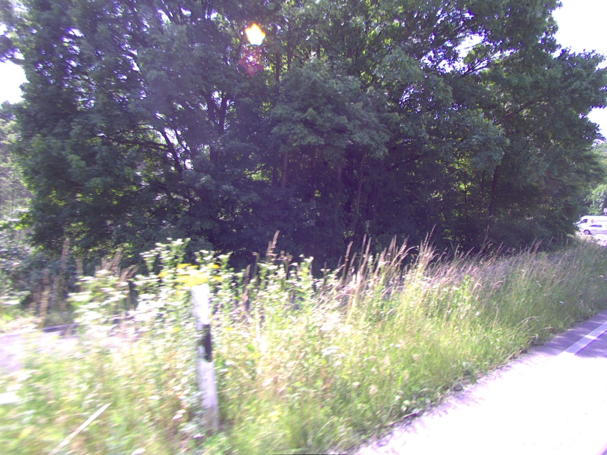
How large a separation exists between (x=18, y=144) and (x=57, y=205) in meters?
2.11

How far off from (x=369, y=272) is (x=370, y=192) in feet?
16.8

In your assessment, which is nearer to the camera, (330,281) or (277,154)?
(330,281)

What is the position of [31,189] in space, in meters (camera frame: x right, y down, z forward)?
(-7.76, -1.04, 10.93)

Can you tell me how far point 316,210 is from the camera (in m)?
12.0

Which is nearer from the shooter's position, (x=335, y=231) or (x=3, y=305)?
(x=3, y=305)

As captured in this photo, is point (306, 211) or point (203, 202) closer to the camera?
point (203, 202)

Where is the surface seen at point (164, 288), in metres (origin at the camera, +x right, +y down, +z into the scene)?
(-3.06, 1.30, 8.41)

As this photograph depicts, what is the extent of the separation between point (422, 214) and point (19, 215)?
51.3 ft

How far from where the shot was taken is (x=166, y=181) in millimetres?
10084

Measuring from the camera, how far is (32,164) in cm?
850

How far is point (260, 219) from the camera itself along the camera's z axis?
10740 millimetres

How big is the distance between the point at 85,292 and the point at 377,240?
1131cm

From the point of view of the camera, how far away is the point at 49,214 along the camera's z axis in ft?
32.0

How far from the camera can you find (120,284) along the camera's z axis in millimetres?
8539

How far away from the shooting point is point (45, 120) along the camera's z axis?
351 inches

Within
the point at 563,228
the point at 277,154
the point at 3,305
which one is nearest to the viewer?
the point at 3,305

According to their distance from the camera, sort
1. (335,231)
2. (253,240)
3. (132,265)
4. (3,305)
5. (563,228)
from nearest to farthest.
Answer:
(3,305) < (132,265) < (253,240) < (335,231) < (563,228)

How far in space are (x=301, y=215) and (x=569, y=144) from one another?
1052 centimetres

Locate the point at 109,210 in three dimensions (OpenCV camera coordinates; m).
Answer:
(-5.04, -0.42, 9.91)

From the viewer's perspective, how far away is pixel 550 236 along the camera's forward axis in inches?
892

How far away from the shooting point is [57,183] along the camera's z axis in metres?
9.72

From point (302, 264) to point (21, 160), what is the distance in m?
7.74
